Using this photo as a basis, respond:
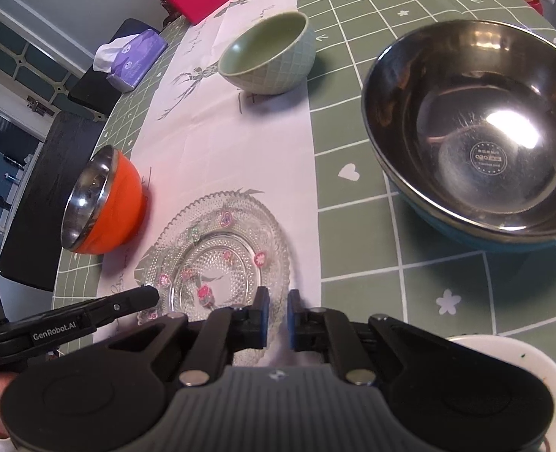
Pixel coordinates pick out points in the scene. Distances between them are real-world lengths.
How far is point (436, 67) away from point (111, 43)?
0.752 metres

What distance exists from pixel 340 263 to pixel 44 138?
7.035ft

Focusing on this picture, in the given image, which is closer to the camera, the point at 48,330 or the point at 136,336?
the point at 136,336

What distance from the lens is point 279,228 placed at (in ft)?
0.617

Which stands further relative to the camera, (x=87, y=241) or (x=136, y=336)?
(x=87, y=241)

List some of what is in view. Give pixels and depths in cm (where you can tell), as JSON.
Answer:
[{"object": "pale green ceramic bowl", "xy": [269, 53]}, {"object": "blue steel-lined bowl", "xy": [481, 131]}, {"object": "tissue pack", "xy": [134, 59], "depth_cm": 52.8}, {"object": "orange steel-lined bowl", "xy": [105, 204], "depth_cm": 23.6}, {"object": "white painted plate", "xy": [548, 383]}]

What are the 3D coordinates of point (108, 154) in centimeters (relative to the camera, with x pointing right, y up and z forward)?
(-19.5, 8.2, 27.9)

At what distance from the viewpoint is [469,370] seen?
0.051m

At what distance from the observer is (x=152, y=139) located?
1.230ft

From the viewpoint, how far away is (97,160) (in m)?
0.293

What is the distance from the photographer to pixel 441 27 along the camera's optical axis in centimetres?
10.9

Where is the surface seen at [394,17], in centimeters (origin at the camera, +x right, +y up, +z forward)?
(12.6, 22.6, 22.7)

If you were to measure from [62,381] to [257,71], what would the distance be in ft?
0.769

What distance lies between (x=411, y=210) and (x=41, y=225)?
0.639m

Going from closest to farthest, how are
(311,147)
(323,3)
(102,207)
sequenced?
1. (311,147)
2. (102,207)
3. (323,3)

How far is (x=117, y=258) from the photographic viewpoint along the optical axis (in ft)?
1.012

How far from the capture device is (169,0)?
478 mm

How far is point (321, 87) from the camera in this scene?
9.29 inches
